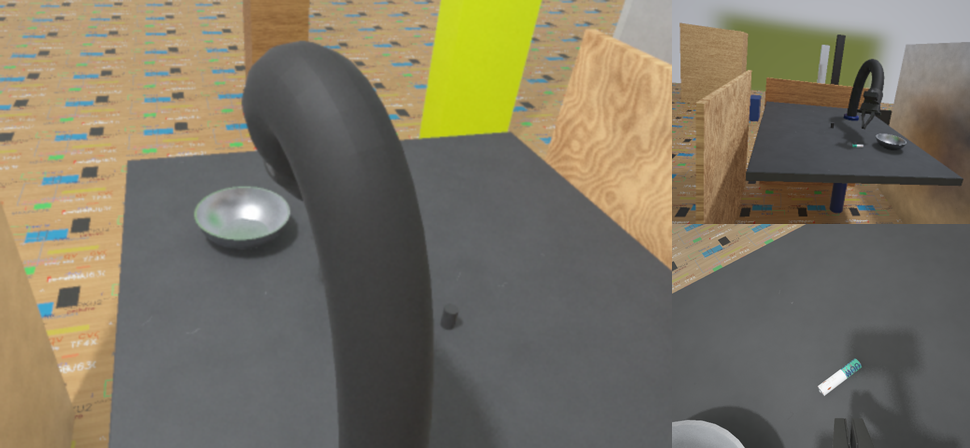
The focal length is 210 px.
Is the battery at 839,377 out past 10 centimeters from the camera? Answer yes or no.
Yes.
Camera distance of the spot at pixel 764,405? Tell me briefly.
It's about 19.3 centimeters away.
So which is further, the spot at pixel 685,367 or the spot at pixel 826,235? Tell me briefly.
the spot at pixel 826,235
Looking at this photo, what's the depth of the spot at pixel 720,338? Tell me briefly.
It's about 23.4 centimeters away.
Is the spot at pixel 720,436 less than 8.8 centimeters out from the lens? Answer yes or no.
No.
